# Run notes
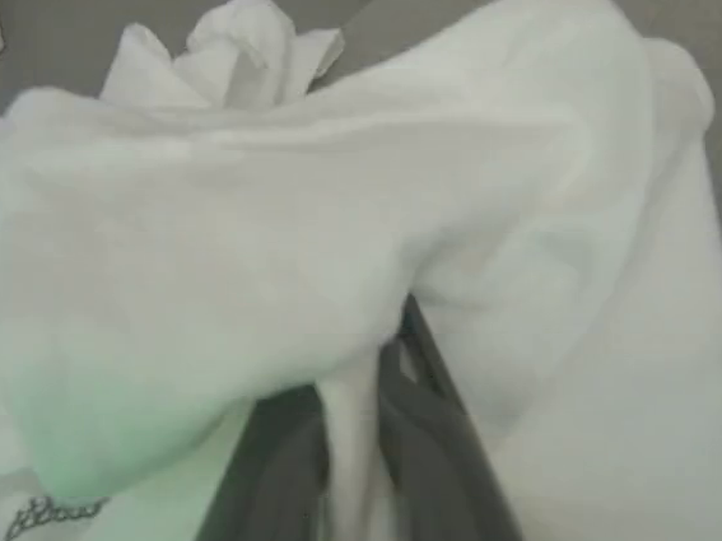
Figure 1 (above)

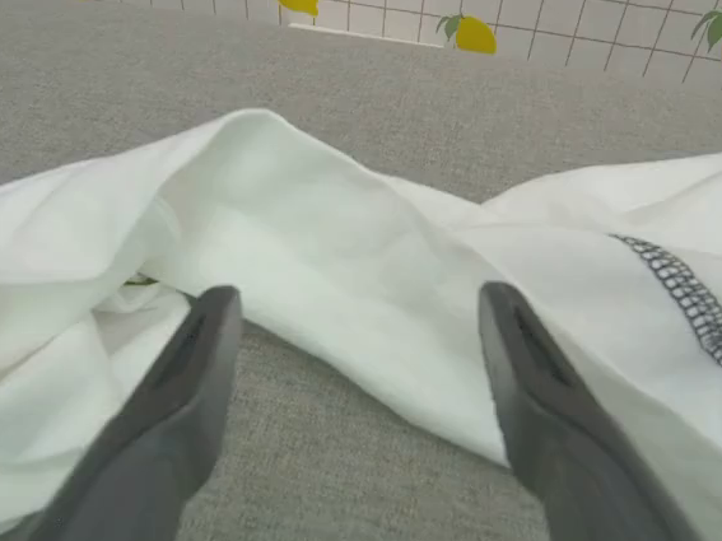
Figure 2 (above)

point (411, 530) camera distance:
5.7 inches
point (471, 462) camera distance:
6.1 inches
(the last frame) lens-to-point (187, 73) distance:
11.7 inches
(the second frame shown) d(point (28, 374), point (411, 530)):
3.7 inches
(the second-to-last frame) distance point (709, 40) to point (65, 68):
39.5 inches
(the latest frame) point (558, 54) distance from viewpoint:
32.4 inches
